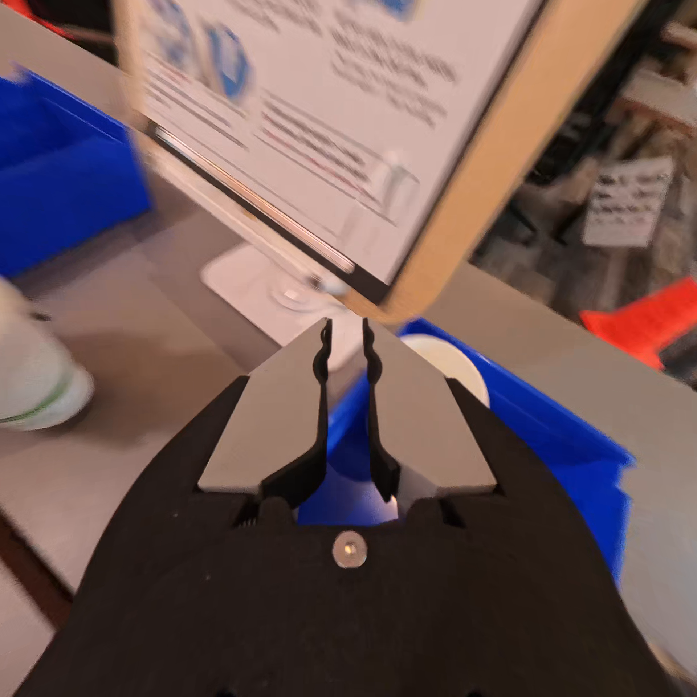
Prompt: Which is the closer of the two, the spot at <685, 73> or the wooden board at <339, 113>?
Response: wooden board at <339, 113>

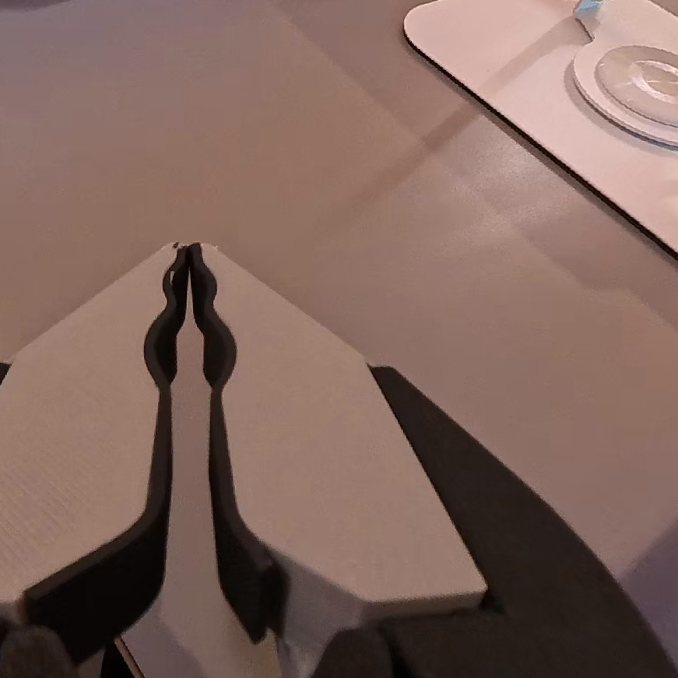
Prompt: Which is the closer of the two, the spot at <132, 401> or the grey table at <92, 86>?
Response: spot at <132, 401>

